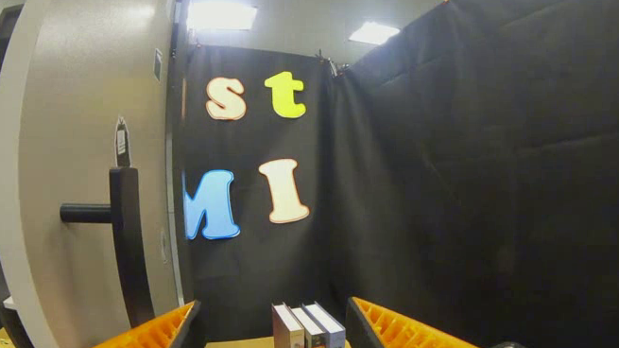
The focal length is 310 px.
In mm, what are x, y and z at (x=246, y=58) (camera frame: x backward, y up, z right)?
(-1173, 553, -255)

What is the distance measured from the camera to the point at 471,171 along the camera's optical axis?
28.09 inches

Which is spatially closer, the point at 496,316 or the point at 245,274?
the point at 496,316

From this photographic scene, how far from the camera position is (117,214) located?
111 millimetres

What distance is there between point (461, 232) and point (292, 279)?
0.601 meters

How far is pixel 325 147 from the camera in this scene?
121.0 centimetres

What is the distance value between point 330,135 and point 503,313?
952mm

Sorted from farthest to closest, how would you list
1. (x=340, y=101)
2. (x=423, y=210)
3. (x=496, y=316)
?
(x=340, y=101) → (x=423, y=210) → (x=496, y=316)

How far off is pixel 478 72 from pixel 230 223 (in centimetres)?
92.3

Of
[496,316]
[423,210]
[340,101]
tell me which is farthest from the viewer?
[340,101]

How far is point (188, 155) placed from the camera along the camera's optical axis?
0.982 meters

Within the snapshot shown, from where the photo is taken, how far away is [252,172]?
106.8 centimetres

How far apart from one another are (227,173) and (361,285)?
0.647 m

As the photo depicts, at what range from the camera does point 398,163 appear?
3.191 ft

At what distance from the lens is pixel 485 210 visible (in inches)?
26.32

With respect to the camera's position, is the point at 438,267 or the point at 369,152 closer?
the point at 438,267

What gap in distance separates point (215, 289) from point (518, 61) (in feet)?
3.770

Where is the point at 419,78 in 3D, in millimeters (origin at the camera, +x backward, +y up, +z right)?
(-866, 330, 350)

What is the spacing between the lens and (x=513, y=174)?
1.961 ft

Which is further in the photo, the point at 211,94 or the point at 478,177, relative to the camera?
the point at 211,94

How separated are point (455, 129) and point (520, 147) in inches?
8.35

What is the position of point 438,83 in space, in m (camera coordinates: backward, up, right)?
(-0.799, 0.292, 0.382)

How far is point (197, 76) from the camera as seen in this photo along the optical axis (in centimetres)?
105.0
